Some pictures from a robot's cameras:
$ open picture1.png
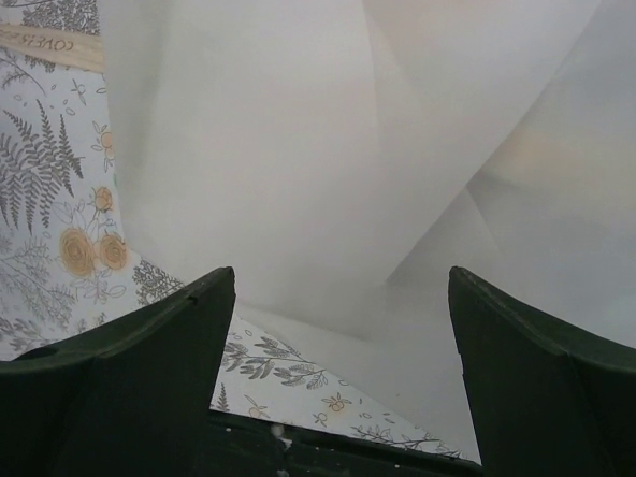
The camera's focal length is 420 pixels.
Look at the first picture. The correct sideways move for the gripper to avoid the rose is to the right.
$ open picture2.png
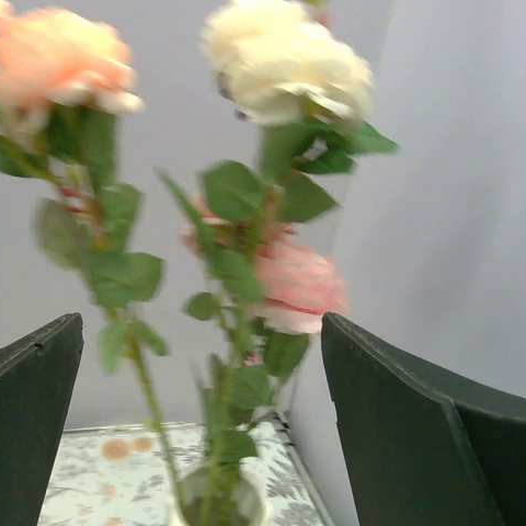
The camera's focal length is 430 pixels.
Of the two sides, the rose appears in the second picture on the left.
